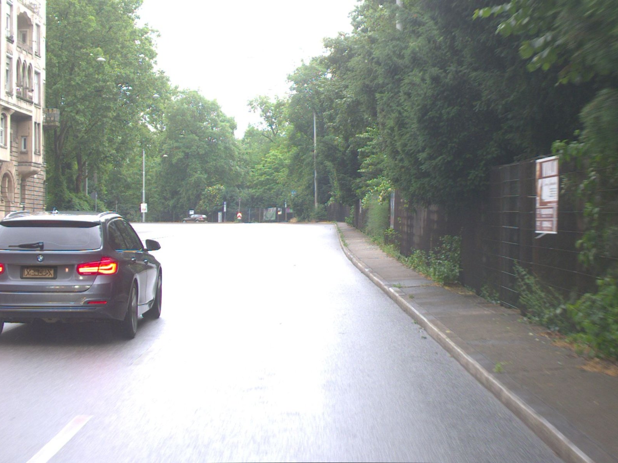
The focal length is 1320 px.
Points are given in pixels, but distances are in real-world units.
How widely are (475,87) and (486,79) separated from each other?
0.33 m

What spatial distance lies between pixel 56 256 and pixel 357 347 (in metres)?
3.49

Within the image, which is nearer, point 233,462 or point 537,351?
point 233,462

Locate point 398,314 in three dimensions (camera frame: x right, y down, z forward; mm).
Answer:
(1266, 1172, 18776)

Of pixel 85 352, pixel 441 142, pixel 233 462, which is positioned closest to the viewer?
pixel 233 462

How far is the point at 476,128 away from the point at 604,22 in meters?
11.8

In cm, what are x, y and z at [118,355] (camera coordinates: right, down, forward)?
(-194, 125, 1347)

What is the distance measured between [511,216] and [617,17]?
11318mm

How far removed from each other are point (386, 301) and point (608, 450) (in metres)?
13.8

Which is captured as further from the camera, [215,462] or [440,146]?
[440,146]

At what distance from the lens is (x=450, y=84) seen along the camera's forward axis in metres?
18.7

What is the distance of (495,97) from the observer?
19.3 meters

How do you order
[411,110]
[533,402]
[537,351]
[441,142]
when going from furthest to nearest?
[411,110]
[441,142]
[537,351]
[533,402]

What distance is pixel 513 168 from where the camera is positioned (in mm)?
18008

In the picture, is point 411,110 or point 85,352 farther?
point 411,110

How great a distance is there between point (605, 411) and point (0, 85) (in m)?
74.2

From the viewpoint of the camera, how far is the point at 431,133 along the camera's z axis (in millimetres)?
19201

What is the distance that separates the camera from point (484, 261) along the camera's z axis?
2049 cm

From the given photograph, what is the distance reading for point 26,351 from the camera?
13.7 metres

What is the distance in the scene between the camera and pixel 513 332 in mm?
14533

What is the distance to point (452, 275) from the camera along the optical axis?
73.3 ft

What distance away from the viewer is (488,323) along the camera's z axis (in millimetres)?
15723

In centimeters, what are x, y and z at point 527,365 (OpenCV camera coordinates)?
(192, 117, 1161)
